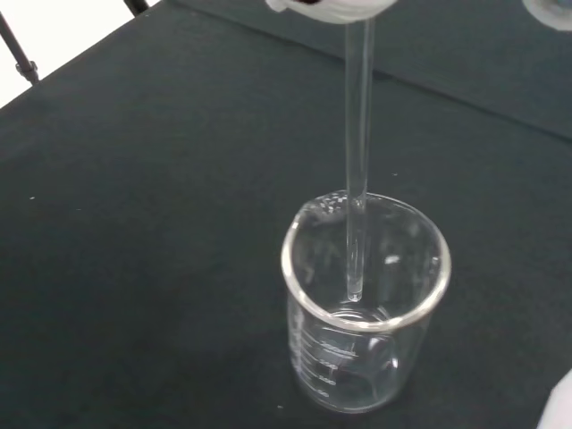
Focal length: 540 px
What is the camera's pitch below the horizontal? approx. 50 degrees
